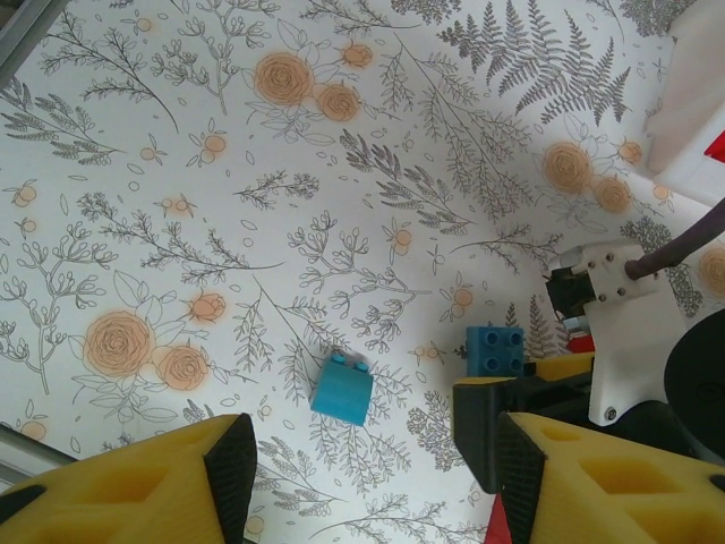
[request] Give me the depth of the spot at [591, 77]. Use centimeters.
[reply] 34.2
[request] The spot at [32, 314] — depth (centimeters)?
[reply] 26.0
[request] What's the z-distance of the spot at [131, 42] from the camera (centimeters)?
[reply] 28.9
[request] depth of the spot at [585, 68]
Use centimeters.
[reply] 34.2
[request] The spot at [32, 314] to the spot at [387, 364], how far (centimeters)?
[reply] 21.8
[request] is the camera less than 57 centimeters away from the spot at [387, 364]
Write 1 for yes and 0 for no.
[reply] 1
